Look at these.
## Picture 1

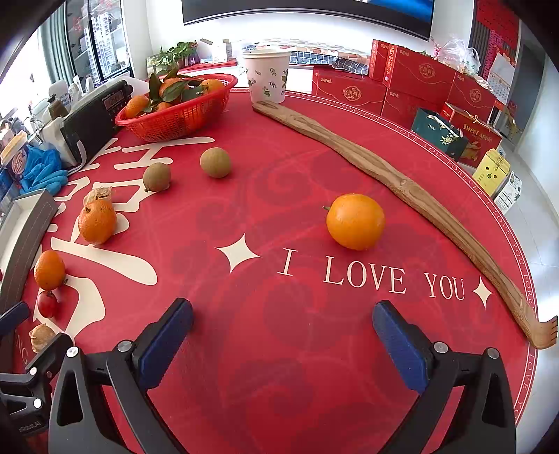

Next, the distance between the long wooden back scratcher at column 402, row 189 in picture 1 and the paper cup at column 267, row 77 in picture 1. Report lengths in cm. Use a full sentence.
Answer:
The distance from the long wooden back scratcher at column 402, row 189 in picture 1 to the paper cup at column 267, row 77 in picture 1 is 22.6 centimetres.
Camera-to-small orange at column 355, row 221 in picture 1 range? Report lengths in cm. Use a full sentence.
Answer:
In camera coordinates, the small orange at column 355, row 221 in picture 1 has a depth of 11.6 centimetres.
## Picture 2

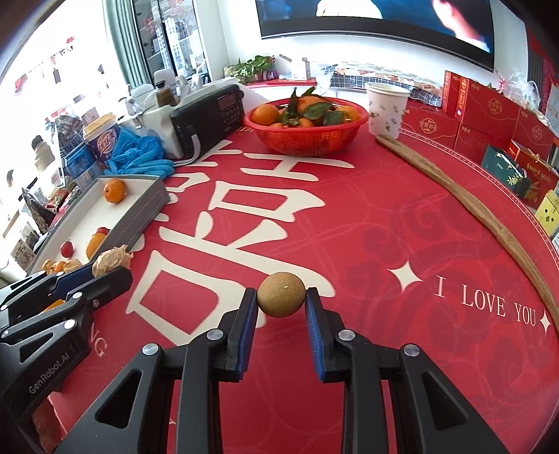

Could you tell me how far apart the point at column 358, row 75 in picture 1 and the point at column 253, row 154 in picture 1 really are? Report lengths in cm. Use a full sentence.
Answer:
The distance separating the point at column 358, row 75 in picture 1 and the point at column 253, row 154 in picture 1 is roughly 135.4 centimetres.
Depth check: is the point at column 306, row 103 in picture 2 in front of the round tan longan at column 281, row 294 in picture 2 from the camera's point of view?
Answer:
No.
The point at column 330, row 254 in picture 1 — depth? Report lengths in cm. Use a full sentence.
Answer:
The z-distance from the camera to the point at column 330, row 254 in picture 1 is 13.3 centimetres.
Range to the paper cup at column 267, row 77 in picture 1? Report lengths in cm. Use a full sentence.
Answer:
The z-distance from the camera to the paper cup at column 267, row 77 in picture 1 is 23.1 centimetres.
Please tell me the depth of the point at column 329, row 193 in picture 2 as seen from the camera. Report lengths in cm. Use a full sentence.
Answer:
The point at column 329, row 193 in picture 2 lies at roughly 20.9 centimetres from the camera.
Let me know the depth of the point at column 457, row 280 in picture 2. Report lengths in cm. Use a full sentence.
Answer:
Seen from the camera, the point at column 457, row 280 in picture 2 lies at a depth of 12.8 centimetres.
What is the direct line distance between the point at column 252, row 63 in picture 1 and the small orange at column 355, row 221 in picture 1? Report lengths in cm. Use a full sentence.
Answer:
The straight-line distance between the point at column 252, row 63 in picture 1 and the small orange at column 355, row 221 in picture 1 is 25.8 centimetres.
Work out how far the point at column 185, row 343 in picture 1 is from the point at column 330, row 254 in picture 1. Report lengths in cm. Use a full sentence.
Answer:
The point at column 330, row 254 in picture 1 lies at a distance from the point at column 185, row 343 in picture 1 of about 10.2 centimetres.
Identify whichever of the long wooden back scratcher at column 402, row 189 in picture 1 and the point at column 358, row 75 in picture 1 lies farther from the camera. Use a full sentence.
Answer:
Between the long wooden back scratcher at column 402, row 189 in picture 1 and the point at column 358, row 75 in picture 1, the more distant from the lens is the point at column 358, row 75 in picture 1.
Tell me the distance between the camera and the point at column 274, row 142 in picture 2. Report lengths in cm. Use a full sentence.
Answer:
The camera's distance to the point at column 274, row 142 in picture 2 comes out to 24.4 centimetres.
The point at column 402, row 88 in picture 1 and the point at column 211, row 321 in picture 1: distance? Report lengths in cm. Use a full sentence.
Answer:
The point at column 402, row 88 in picture 1 and the point at column 211, row 321 in picture 1 sit about 134.7 centimetres from each other.
